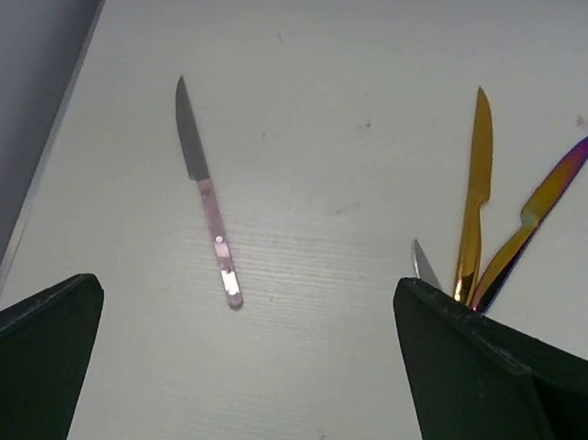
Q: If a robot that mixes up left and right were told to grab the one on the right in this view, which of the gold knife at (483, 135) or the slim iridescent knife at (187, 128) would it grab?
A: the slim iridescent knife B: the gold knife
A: A: the slim iridescent knife
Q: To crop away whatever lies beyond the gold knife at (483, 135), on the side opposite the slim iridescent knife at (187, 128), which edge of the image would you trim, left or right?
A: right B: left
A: A: right
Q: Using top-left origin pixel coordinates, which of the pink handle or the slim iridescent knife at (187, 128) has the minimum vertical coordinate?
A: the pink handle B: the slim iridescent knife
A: B: the slim iridescent knife
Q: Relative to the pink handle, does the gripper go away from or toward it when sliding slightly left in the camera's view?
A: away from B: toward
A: B: toward
